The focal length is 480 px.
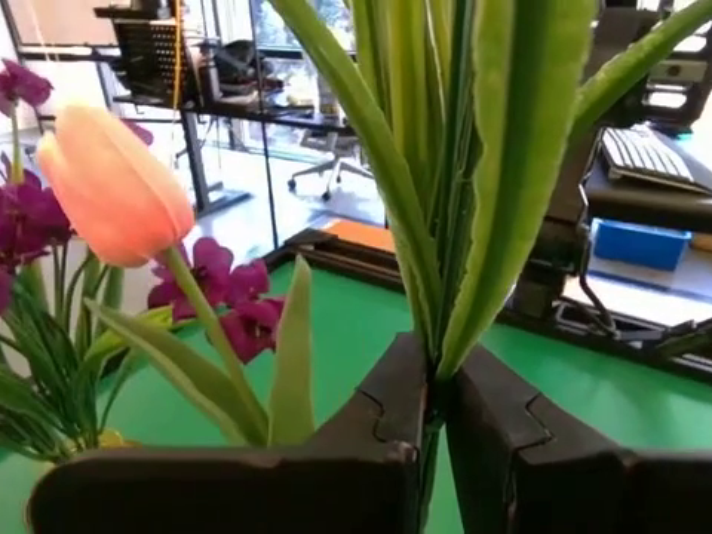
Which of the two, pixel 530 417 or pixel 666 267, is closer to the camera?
pixel 530 417

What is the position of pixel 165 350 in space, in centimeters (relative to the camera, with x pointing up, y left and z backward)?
(-2.9, 6.6, -17.1)

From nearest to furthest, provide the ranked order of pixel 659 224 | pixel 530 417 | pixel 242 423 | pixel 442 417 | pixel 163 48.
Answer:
pixel 530 417, pixel 442 417, pixel 242 423, pixel 659 224, pixel 163 48

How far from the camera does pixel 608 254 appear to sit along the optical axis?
8.077 feet

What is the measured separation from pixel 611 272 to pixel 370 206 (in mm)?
1616

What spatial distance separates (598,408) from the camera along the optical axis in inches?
17.88

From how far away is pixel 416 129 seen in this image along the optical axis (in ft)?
0.281

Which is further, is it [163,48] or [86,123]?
[163,48]

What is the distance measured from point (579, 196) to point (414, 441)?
0.507 meters

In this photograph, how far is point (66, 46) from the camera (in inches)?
148.57

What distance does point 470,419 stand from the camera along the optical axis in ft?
0.245

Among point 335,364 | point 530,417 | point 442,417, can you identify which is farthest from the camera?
point 335,364

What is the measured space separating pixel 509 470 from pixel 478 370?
0.025 meters

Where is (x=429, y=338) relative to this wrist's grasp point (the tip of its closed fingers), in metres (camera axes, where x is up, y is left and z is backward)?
(0.006, 0.004, 0.015)

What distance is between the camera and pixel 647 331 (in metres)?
0.515

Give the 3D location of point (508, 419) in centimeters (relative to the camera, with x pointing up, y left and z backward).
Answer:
(-2.1, -2.1, -6.5)

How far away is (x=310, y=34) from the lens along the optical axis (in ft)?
0.249

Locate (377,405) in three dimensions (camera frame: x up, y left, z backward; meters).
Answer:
(-0.020, -0.003, -0.070)

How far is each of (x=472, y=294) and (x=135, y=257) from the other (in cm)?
10.6

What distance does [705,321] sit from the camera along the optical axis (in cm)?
46.2

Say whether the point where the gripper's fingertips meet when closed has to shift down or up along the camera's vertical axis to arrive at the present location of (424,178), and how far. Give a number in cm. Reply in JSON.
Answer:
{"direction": "up", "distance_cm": 3.6}

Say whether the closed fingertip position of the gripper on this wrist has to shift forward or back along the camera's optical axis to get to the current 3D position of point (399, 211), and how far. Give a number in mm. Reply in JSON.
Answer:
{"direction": "back", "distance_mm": 24}

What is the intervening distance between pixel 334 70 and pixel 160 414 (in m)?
0.474

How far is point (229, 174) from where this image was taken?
3.996 metres

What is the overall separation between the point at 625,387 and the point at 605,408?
0.148ft

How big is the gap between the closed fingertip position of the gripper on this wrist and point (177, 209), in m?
0.088

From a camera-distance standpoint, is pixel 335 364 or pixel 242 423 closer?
pixel 242 423
